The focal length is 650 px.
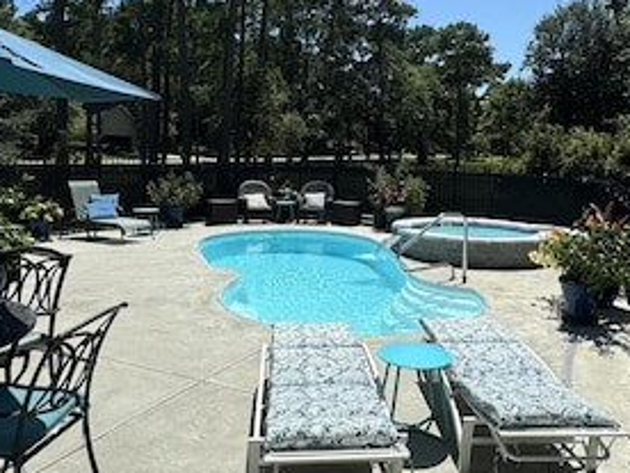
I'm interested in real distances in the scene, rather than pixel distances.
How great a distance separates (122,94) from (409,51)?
3709cm

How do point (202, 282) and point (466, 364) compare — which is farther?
point (202, 282)

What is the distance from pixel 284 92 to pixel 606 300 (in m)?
21.6

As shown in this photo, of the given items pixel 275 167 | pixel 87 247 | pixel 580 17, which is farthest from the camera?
pixel 580 17

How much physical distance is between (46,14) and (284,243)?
17.2 metres

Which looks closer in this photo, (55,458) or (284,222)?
(55,458)

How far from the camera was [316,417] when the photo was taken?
3.44 m

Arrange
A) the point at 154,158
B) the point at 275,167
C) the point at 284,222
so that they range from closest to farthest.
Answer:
the point at 284,222 < the point at 275,167 < the point at 154,158

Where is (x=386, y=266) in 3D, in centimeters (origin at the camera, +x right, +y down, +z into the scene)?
(122, 43, 1096)

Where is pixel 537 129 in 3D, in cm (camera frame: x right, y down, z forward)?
(699, -339, 1969)

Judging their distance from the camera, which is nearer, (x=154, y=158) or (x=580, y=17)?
(x=154, y=158)

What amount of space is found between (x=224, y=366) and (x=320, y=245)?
7.60 meters

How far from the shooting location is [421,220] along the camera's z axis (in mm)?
12966

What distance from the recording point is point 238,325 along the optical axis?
649 cm

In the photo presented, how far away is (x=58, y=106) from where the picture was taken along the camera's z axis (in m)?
22.7

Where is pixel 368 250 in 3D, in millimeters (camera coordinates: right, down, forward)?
(1013, 184, 12047)

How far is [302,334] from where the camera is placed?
15.6ft

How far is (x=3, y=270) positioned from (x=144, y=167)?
1233 cm

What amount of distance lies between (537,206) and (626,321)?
29.1 feet

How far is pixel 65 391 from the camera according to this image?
3.55m

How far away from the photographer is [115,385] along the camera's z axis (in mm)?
4992

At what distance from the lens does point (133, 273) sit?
8863 mm

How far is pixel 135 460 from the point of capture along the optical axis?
393 cm
